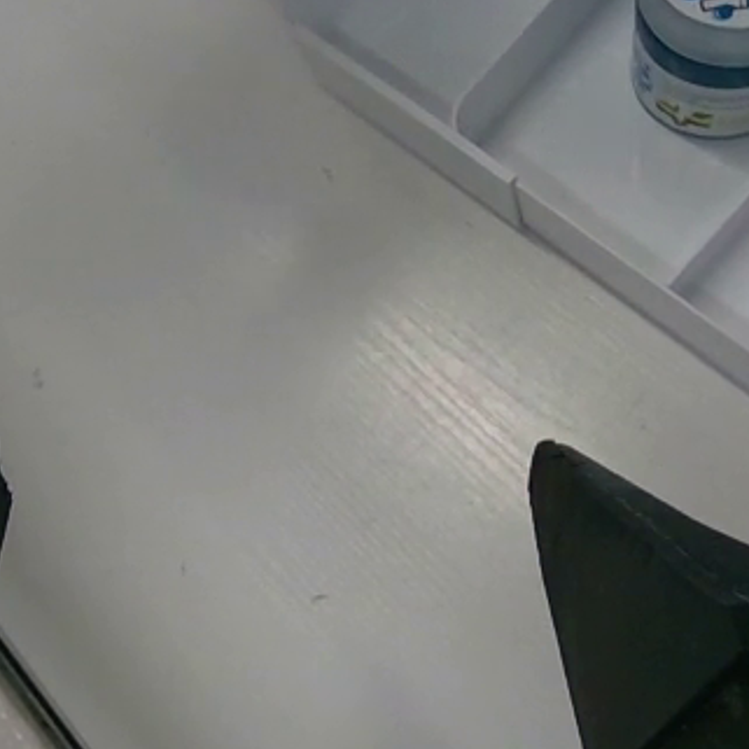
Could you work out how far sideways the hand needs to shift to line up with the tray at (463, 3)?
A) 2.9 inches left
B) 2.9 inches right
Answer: B
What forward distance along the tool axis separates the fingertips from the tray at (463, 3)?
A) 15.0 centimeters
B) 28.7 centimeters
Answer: B
